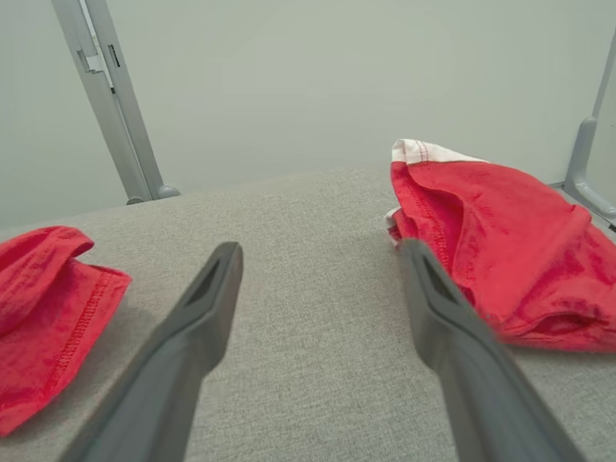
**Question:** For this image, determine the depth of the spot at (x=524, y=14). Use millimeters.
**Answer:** approximately 730mm

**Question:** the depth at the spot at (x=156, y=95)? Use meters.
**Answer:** approximately 0.679m

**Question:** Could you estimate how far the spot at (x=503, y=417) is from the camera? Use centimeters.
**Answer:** approximately 6.3cm

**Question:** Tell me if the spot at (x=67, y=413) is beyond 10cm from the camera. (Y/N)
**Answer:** Y

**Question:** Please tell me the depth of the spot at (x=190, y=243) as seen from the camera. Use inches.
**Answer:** approximately 14.0in

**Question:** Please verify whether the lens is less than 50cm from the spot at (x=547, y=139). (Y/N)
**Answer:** N

